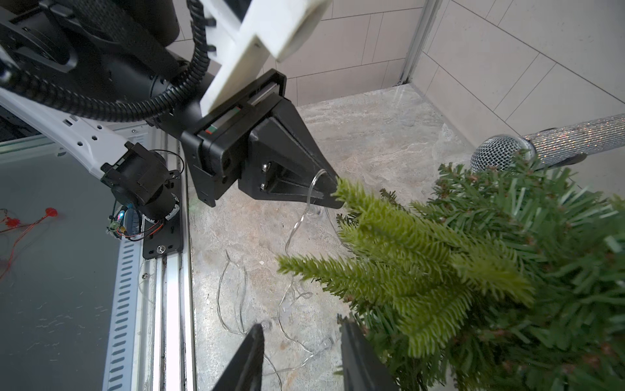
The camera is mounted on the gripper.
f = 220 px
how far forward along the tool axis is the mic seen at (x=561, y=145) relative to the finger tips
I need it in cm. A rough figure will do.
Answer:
17cm.
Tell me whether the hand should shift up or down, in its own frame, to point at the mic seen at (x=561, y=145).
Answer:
Up.
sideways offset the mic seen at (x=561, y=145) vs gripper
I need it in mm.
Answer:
Right: 272mm.
